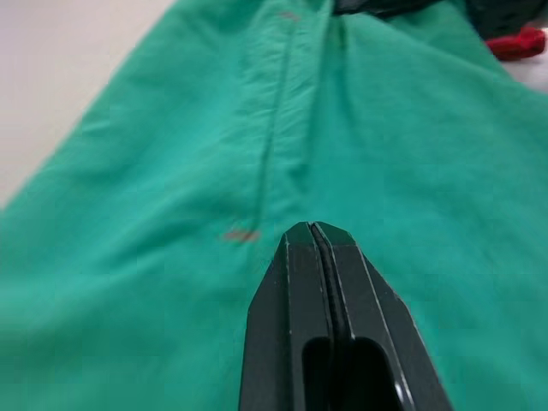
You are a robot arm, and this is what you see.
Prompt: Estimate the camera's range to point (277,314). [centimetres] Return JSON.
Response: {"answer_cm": 6.0}

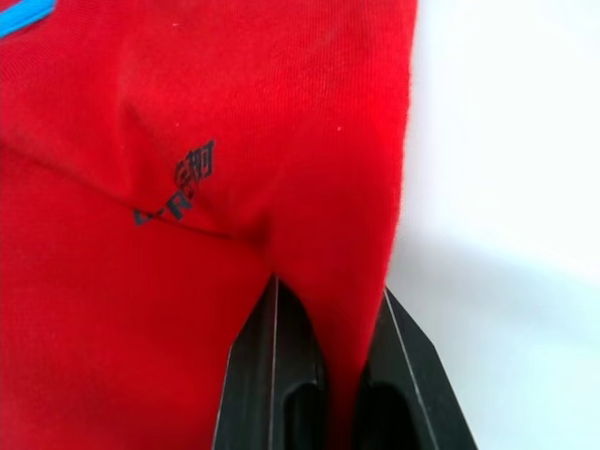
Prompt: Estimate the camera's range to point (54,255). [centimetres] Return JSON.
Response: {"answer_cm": 10.3}

